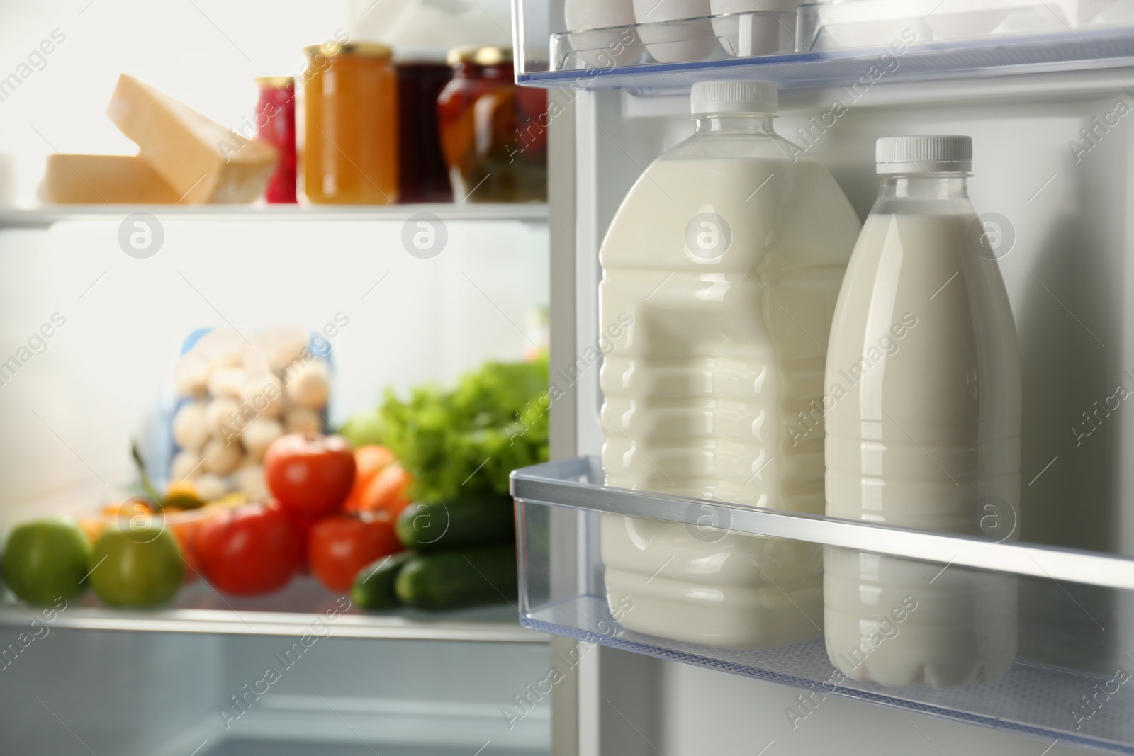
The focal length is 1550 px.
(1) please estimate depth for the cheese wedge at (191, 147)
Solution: Approx. 115.6 cm.
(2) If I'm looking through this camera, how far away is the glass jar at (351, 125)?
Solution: Approx. 116.0 cm.
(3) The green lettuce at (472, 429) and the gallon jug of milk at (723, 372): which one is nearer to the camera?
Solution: The gallon jug of milk.
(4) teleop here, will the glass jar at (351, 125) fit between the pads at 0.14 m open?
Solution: Yes.
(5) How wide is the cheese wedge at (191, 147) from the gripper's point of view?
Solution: Approx. 5.7 cm.
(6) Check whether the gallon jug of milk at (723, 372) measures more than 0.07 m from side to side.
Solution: Yes.
